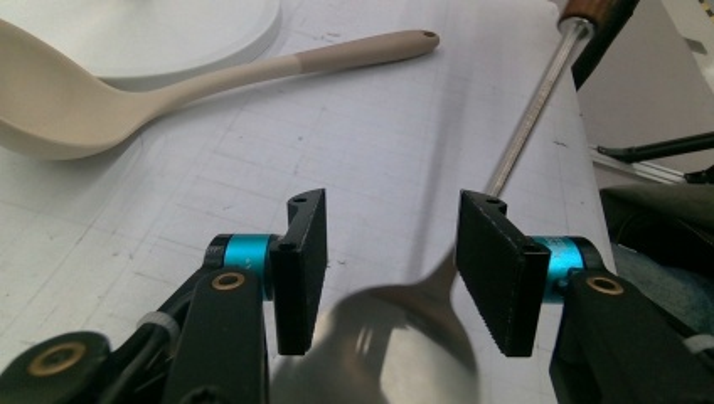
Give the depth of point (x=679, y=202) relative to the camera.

32.0 centimetres.

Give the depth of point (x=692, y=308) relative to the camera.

27.1 centimetres.

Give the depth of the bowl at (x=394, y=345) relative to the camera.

16.5 centimetres.

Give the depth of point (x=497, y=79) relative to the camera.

29.9 centimetres.

